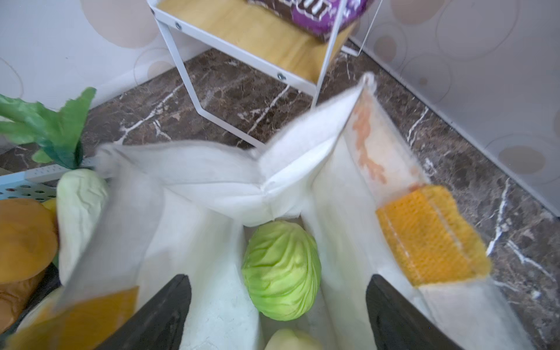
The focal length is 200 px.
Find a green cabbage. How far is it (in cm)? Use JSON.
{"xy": [281, 270], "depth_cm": 18.6}
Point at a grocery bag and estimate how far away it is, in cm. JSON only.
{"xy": [212, 178], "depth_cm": 10.6}
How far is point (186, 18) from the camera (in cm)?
20.6
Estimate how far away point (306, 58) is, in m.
0.19
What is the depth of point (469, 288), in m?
0.08
